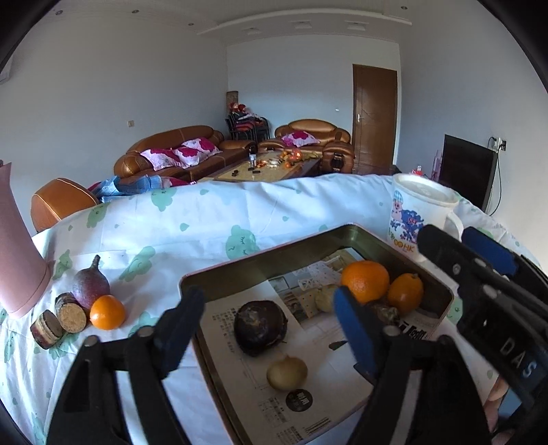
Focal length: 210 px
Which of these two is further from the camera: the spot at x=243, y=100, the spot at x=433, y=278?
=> the spot at x=243, y=100
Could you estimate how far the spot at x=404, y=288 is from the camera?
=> 6.1 inches
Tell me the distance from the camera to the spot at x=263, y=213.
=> 11.4 inches
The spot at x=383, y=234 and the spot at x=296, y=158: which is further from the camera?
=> the spot at x=296, y=158
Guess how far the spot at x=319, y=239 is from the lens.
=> 8.6 inches
